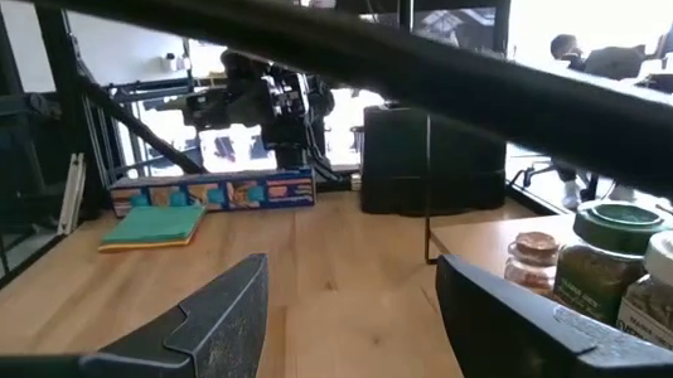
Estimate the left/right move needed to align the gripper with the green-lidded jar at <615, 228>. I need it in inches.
6 in right
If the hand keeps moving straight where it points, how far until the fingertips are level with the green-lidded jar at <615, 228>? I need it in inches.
4 in
